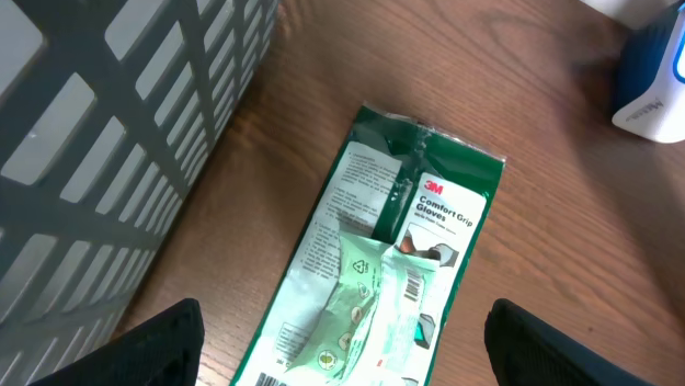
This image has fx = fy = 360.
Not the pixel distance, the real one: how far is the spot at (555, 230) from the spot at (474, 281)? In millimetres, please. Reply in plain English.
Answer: In the real scene, the spot at (555, 230) and the spot at (474, 281) are separated by 104 mm, point to point.
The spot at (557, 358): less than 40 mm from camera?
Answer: no
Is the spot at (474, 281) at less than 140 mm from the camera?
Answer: no
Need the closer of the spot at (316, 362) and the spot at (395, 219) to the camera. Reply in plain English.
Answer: Of the two, the spot at (316, 362) and the spot at (395, 219), the one nearest the camera is the spot at (316, 362).
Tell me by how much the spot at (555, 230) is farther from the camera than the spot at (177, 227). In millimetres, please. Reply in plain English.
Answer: Compared with the spot at (177, 227), the spot at (555, 230) is farther from the lens by 69 mm.
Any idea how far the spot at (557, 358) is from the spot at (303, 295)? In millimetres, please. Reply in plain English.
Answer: The distance of the spot at (557, 358) from the spot at (303, 295) is about 223 mm.
